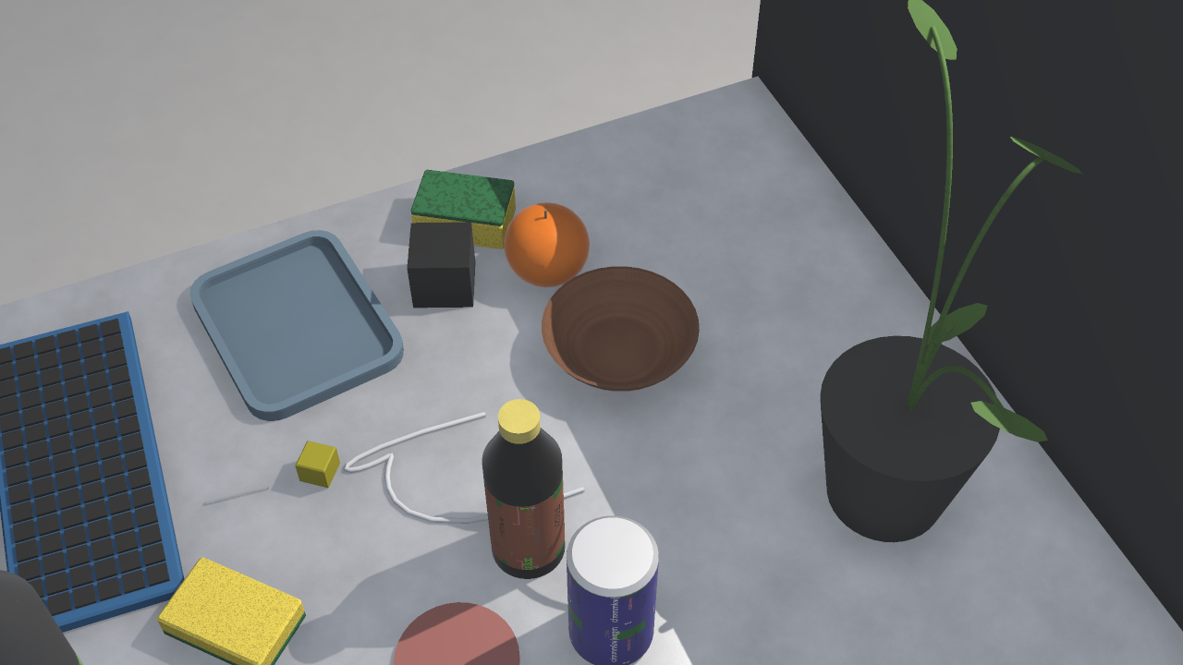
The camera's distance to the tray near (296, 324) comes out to 130 cm.
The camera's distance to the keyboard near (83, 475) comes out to 118 cm.
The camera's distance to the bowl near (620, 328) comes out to 129 cm.
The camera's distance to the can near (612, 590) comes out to 99 cm.
